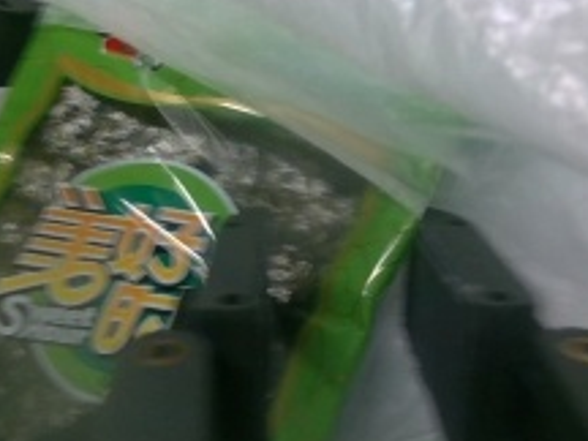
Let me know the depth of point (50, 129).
13.6 cm

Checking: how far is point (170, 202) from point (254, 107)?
2.5 cm

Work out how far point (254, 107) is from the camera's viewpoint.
11.3 cm

